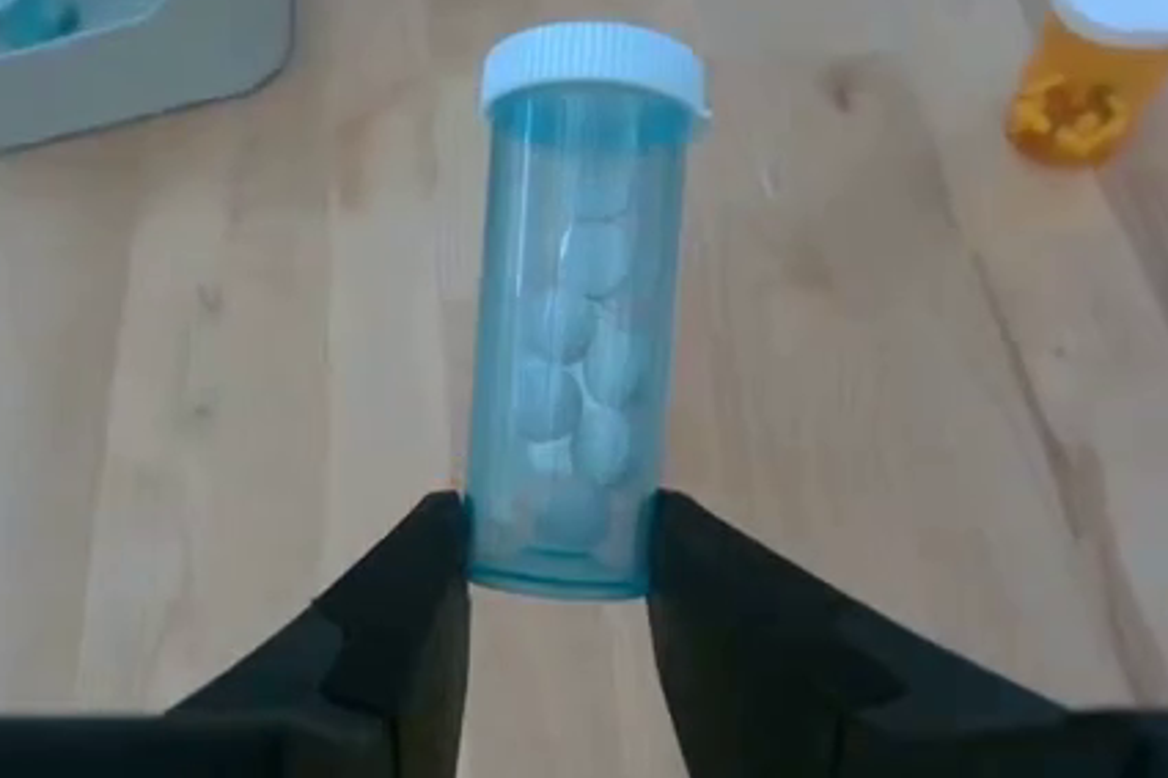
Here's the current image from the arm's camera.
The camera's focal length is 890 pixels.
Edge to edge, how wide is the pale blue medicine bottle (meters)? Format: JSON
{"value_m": 0.022}
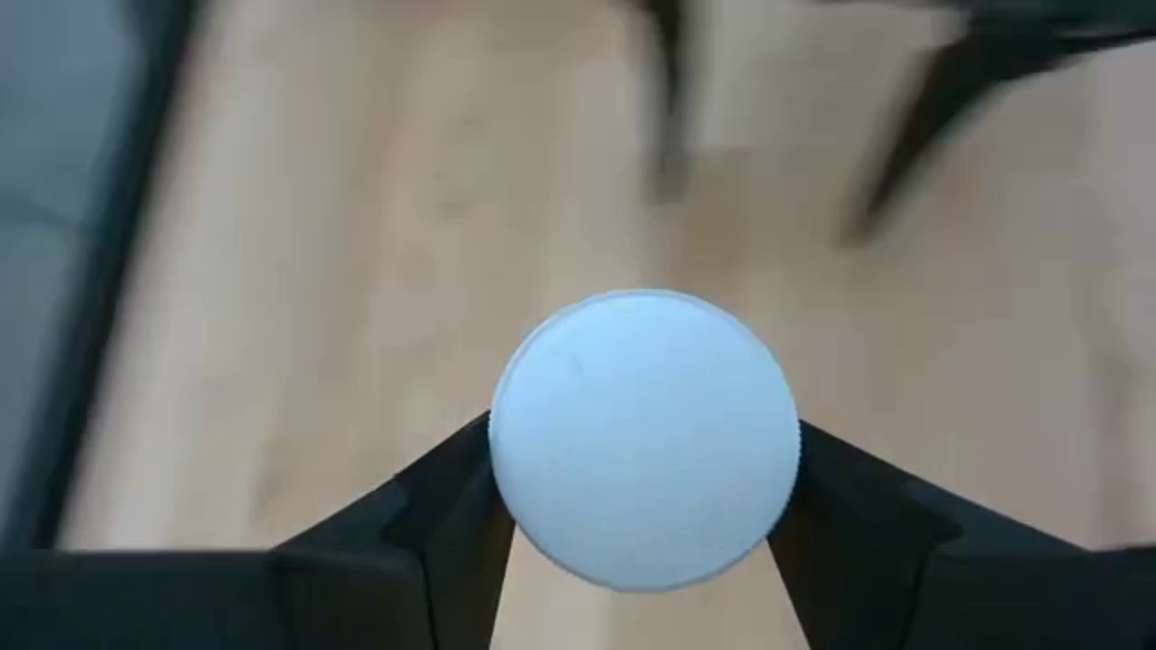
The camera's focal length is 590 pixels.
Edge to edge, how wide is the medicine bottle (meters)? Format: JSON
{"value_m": 0.044}
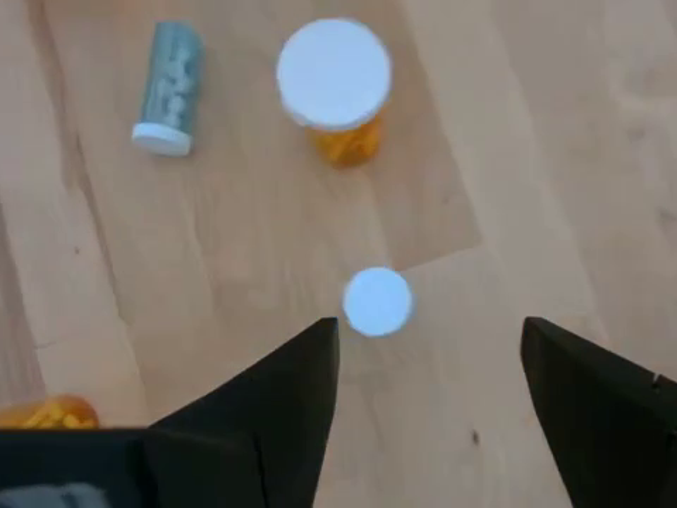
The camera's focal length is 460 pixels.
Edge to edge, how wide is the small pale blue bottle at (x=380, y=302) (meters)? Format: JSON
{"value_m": 0.026}
